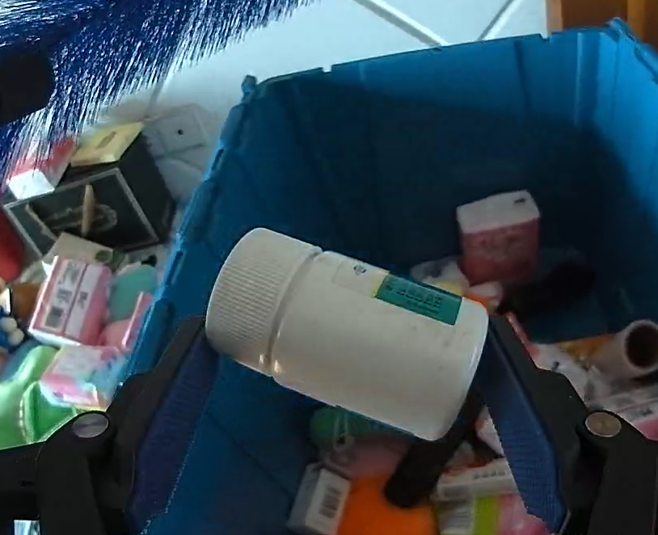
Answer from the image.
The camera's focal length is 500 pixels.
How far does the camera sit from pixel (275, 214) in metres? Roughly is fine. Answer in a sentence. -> I'd estimate 0.46 metres.
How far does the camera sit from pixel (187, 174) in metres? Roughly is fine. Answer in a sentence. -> I'd estimate 0.89 metres.
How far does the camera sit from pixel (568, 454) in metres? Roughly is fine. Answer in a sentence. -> I'd estimate 0.07 metres.
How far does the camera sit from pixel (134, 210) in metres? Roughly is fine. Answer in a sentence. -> I'd estimate 0.78 metres.
